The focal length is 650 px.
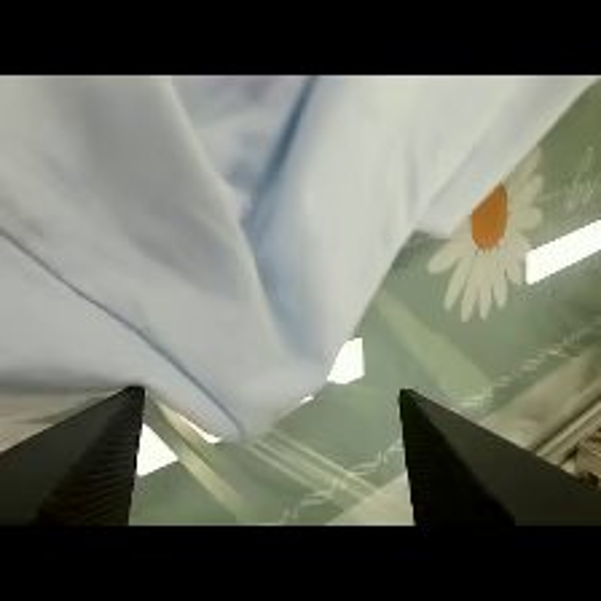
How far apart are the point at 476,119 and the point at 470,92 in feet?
0.05

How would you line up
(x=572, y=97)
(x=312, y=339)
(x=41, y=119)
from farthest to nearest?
(x=572, y=97), (x=312, y=339), (x=41, y=119)

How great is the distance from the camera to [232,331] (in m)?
0.27

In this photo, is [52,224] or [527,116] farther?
[527,116]

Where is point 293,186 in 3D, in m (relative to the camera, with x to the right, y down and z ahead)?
(0.006, -0.053, 0.273)

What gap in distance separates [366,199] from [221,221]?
84 mm

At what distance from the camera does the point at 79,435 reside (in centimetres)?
9.7

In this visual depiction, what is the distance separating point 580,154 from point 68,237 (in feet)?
1.19

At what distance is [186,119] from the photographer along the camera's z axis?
0.762ft

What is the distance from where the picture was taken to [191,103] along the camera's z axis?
0.23m

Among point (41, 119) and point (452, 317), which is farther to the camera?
point (452, 317)

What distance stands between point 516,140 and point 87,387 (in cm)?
28.7

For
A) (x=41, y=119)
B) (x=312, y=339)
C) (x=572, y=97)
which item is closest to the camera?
(x=41, y=119)

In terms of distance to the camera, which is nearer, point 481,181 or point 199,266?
point 199,266

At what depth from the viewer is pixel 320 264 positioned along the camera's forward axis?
29.4 cm

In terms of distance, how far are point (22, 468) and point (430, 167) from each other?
0.28m

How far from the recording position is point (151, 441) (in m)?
0.25

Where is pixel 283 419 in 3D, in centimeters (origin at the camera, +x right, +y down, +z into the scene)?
(0.1, 5.0, 29.8)

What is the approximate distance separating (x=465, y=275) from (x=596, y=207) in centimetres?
16.7

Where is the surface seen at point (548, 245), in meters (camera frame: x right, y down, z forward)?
(0.181, -0.044, 0.433)

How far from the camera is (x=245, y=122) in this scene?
250mm

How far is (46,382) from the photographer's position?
0.717 feet

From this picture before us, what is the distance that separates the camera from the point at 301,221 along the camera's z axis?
0.28m
